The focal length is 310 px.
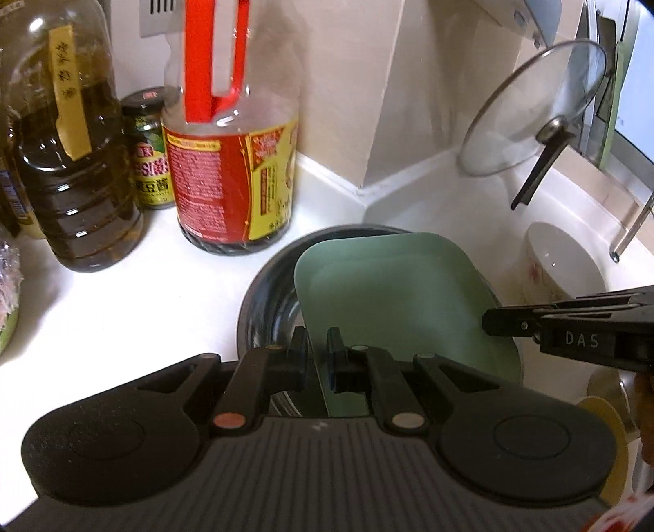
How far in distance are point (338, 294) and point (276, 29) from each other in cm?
25.8

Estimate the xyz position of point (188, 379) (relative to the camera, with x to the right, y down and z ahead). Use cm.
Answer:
(-3.7, 3.4, 7.6)

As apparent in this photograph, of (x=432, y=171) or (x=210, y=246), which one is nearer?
(x=210, y=246)

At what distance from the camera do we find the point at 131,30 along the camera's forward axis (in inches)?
7.97

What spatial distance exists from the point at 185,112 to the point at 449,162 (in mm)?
338

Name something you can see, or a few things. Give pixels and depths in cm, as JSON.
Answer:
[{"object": "oil bottle", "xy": [70, 164], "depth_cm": 16.8}, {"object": "white bench", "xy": [143, 295], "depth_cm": 23.2}, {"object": "soy sauce bottle", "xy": [233, 164], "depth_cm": 20.2}, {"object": "green plate", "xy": [393, 295], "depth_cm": 20.4}]

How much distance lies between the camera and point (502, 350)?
7.01 inches

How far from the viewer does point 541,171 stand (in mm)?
368

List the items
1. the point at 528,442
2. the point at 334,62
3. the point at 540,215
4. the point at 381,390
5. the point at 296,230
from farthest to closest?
the point at 540,215
the point at 296,230
the point at 334,62
the point at 381,390
the point at 528,442

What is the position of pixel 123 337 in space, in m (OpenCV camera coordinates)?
(-0.156, 0.062, 0.202)

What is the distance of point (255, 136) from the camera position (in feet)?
0.635

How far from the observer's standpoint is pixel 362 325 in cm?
18.6

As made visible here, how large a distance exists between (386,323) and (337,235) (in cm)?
9.6

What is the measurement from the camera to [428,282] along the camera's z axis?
8.42 inches

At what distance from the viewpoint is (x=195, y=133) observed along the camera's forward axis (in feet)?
0.592

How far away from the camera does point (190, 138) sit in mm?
183

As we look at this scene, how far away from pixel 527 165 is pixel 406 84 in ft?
1.516

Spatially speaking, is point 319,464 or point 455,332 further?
point 455,332
